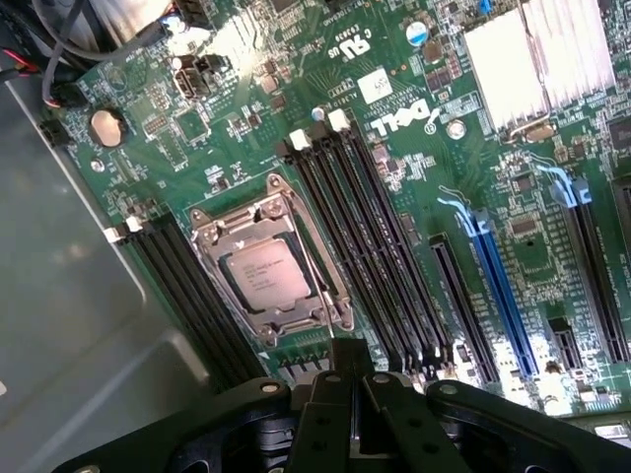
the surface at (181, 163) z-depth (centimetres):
21.8
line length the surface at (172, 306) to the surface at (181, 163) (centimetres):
9.9
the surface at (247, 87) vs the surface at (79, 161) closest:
surface at (247, 87)
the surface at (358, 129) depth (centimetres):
18.2
